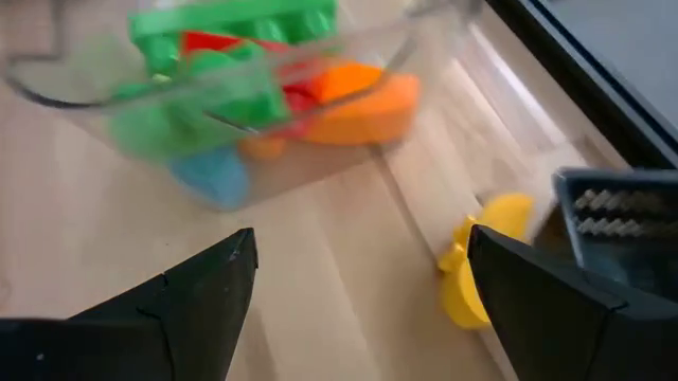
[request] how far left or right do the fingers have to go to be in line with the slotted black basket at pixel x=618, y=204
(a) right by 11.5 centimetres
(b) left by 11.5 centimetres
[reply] a
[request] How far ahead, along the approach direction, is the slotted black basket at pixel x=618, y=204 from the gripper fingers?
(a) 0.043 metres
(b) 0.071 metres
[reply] a
